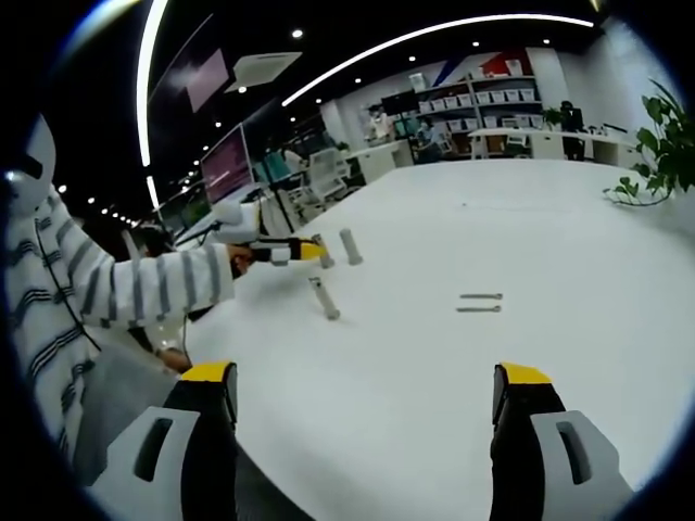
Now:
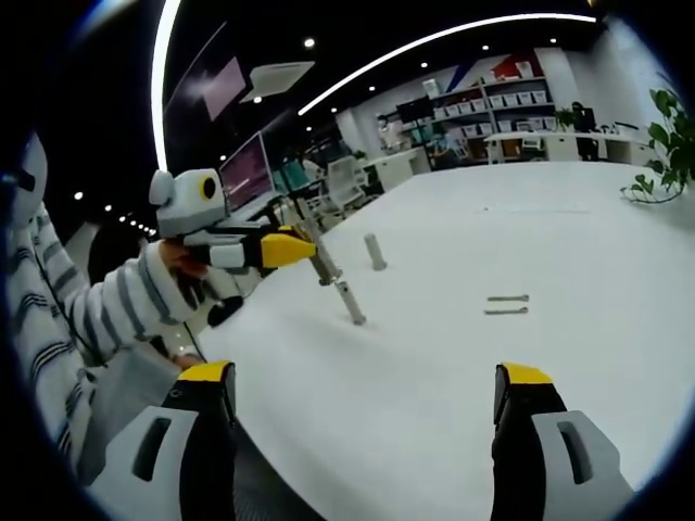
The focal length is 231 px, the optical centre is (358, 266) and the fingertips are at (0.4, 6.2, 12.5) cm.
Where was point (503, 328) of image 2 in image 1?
[476, 326]
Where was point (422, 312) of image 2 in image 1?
[396, 307]
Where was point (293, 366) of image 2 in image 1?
[270, 360]
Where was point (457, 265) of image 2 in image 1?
[432, 261]
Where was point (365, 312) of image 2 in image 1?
[339, 306]
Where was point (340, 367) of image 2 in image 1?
[314, 361]
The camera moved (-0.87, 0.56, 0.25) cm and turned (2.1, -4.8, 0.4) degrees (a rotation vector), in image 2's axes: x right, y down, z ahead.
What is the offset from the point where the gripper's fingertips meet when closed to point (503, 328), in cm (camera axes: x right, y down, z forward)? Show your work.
Same point in image 1: (476, 326)
Lens distortion: too large to triangulate
Estimated depth ~ 20.0 cm
Right of the camera ~ 15.1 cm
Down from the camera ~ 6.5 cm
From the fingertips = (right, down, depth) - fingertips = (15.1, 6.5, 20.0) - (0.4, 6.2, 12.5) = (14.7, 0.3, 7.5) cm
Between the fingers? no
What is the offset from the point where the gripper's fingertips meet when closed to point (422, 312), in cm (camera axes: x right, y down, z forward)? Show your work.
Same point in image 1: (396, 307)
Lens distortion: small
With the camera's turn undone = (396, 307) rotated by (-2.1, 4.8, -0.4) degrees = (417, 316)
Shift in x = 417 - 422 = -5 px, too small to triangulate
Estimated depth ~ 27.5 cm
Right of the camera ~ 8.0 cm
Down from the camera ~ 5.7 cm
From the fingertips = (right, down, depth) - fingertips = (8.0, 5.7, 27.5) - (0.4, 6.2, 12.5) = (7.6, -0.5, 15.0) cm
Between the fingers? no
